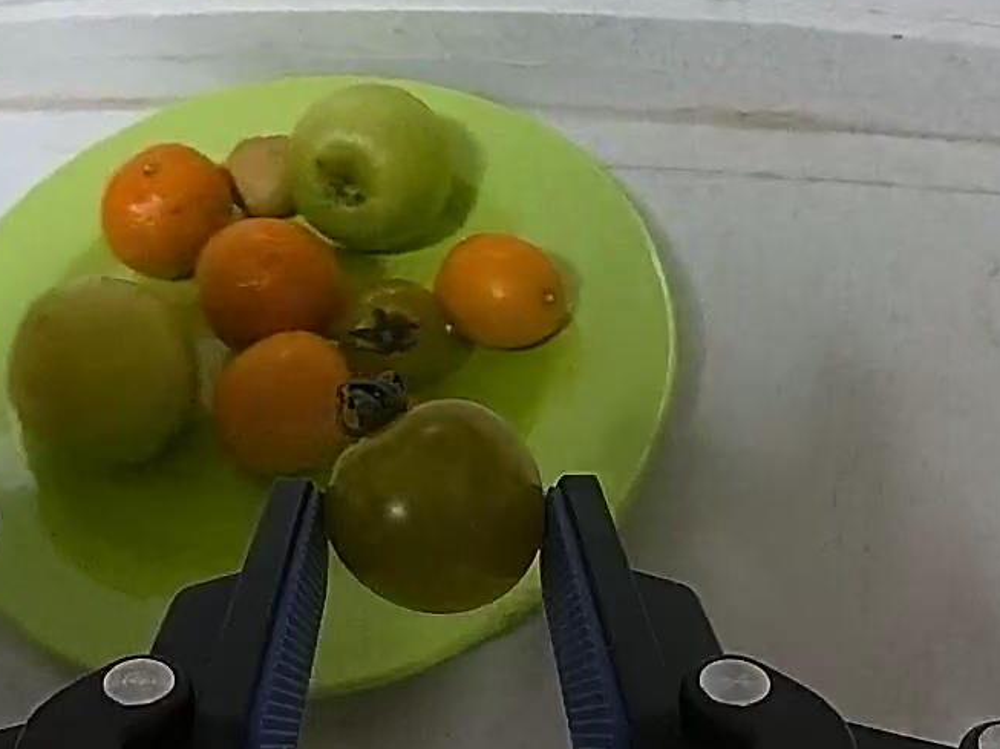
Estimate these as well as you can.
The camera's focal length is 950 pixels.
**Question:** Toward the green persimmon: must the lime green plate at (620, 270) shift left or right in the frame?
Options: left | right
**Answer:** left

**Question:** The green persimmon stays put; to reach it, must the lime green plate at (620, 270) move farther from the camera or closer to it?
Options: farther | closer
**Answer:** closer

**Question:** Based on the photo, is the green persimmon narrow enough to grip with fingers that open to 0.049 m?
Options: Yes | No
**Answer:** Yes

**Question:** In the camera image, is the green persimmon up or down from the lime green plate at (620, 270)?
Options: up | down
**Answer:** down

